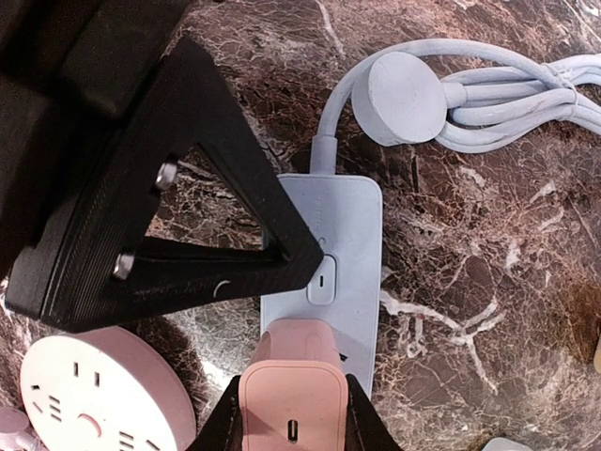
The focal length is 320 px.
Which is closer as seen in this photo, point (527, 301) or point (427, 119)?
point (427, 119)

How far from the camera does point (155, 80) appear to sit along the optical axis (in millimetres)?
49

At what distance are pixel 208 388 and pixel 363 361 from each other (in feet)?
0.269

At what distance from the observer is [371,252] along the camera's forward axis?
113mm

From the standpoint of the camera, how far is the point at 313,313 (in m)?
0.114

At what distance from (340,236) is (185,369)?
103 mm

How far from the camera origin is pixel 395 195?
14.1cm

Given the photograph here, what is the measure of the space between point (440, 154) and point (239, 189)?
10.8cm

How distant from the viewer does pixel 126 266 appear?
0.061 m

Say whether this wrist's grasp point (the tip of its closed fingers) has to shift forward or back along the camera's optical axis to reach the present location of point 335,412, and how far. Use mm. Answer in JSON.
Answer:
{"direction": "back", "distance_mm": 23}

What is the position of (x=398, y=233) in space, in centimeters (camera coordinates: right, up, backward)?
(4.8, -0.3, -14.1)

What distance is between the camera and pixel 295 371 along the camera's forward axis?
7.2 cm

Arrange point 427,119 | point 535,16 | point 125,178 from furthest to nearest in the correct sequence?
1. point 535,16
2. point 427,119
3. point 125,178

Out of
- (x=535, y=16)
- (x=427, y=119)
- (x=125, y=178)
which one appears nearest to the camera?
(x=125, y=178)

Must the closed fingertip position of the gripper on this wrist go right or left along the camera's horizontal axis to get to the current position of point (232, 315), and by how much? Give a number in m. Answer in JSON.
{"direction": "left", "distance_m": 0.028}

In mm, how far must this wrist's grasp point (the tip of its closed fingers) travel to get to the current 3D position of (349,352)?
29

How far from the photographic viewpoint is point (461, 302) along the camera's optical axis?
0.458 feet

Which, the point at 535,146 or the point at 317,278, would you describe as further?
the point at 535,146

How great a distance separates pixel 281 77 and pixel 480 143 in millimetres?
96

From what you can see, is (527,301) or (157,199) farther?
(527,301)

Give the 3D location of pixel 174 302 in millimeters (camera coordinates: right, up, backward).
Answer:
(-29, -19, -75)

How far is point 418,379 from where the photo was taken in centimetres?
14.0

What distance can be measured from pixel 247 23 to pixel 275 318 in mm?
143

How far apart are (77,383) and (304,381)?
0.120 meters

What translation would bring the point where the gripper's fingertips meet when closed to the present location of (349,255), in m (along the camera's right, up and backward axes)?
(0.020, 0.042, -0.020)

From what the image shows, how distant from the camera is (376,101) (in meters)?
0.102

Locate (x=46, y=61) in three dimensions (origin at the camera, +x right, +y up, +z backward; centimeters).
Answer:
(-2.6, 1.7, -2.4)
